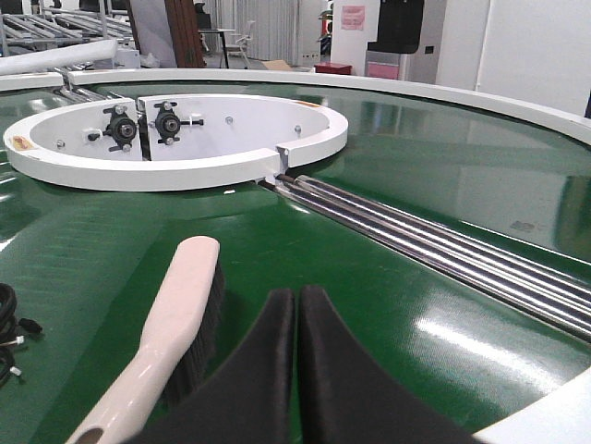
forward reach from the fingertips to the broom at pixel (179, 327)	139 mm
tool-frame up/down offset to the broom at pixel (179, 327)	Down 102 mm
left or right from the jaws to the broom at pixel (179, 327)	Left
